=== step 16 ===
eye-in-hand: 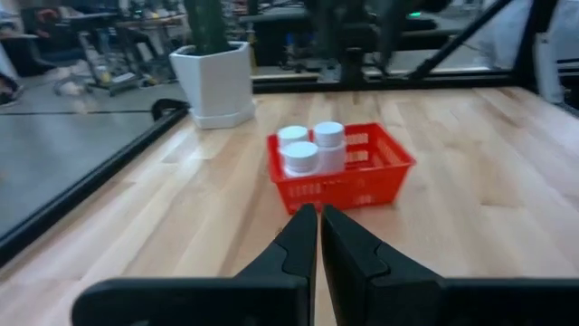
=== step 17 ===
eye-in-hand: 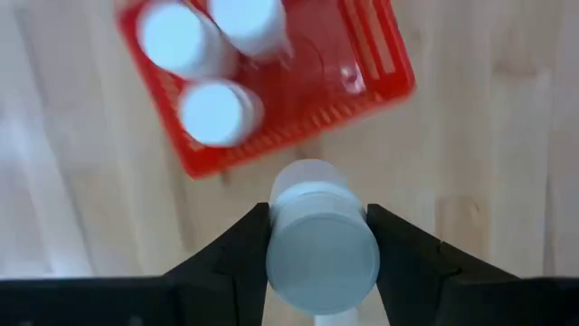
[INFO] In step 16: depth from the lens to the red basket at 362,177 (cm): 30.7
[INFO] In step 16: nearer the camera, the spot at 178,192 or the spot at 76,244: spot at 76,244
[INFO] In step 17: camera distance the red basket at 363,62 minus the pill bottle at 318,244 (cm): 13.5
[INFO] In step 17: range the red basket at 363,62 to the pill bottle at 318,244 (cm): 17.8
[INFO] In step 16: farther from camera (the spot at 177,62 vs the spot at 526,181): spot at 177,62
